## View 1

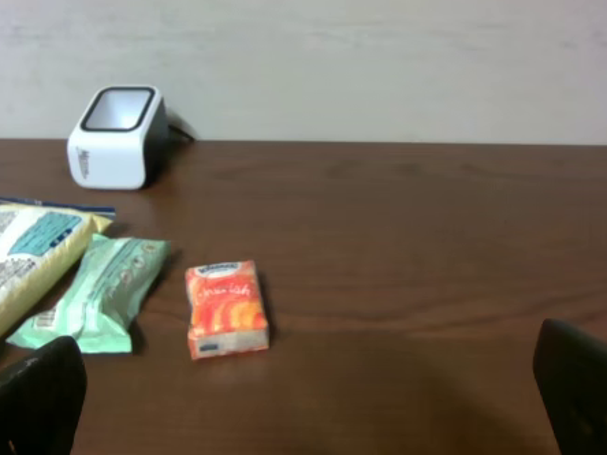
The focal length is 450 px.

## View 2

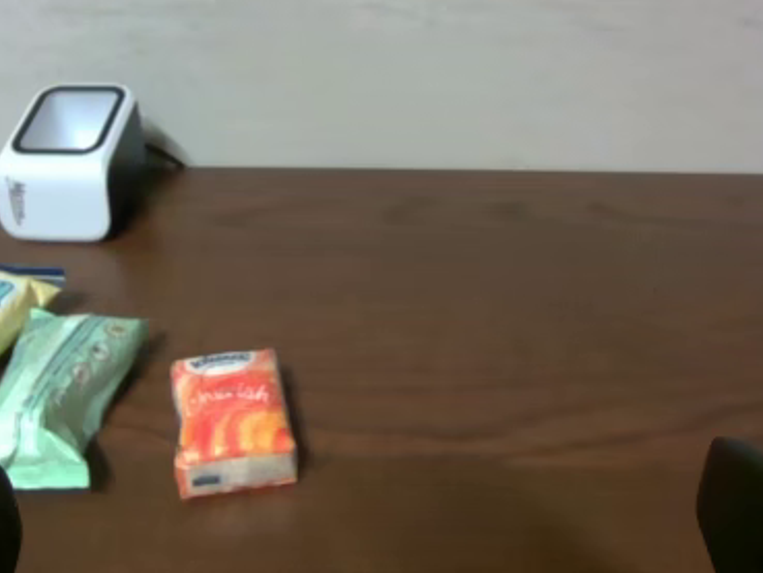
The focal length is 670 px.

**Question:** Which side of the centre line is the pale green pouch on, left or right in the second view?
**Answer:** left

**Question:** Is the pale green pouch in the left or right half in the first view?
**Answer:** left

